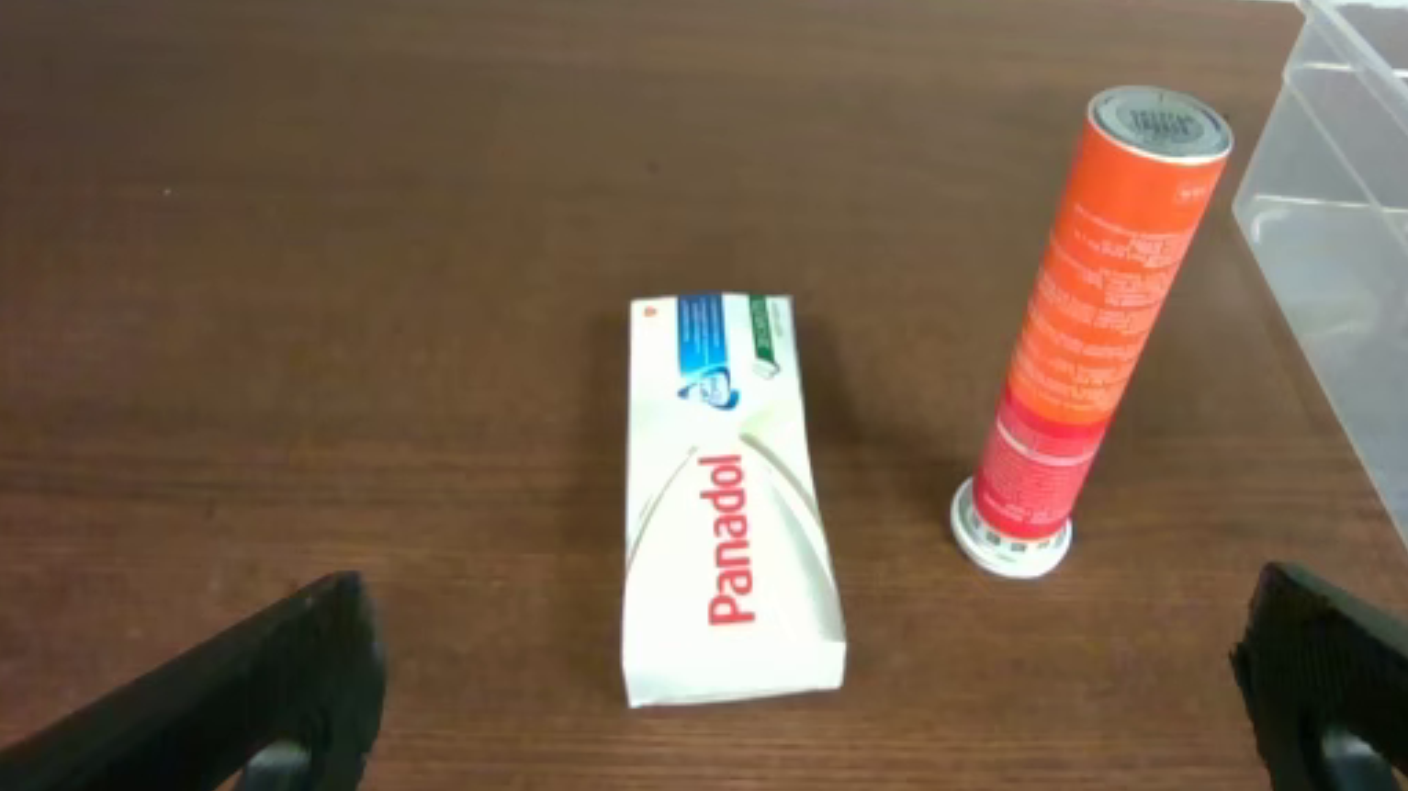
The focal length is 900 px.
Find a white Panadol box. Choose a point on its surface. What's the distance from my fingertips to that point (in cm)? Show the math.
Where the fingertips would meet: at (811, 619), depth ≈ 9.5 cm
White Panadol box: at (728, 585), depth ≈ 21.0 cm
Forward = object depth − fingertip depth = 21.0 − 9.5 = 11.5 cm
Right of the fingertips ≈ -2.1 cm
Down from the fingertips ≈ 3.3 cm
Total distance = √(forward² + right² + down²) = √(11.5² + (-2.1)² + 3.3²) = 12.1 cm
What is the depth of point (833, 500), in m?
0.266
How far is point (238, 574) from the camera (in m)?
0.232
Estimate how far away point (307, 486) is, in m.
0.254
